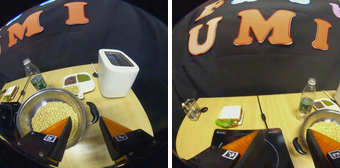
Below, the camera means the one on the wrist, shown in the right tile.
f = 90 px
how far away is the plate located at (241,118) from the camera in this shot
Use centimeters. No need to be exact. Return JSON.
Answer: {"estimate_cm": 40}
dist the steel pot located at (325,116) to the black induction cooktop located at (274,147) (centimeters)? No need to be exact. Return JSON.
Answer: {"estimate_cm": 28}
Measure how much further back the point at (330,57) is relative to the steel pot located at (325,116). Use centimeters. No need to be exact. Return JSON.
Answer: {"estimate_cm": 24}
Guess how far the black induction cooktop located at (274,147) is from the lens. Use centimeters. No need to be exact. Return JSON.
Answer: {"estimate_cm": 22}
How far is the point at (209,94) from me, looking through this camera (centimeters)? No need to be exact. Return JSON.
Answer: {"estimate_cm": 73}
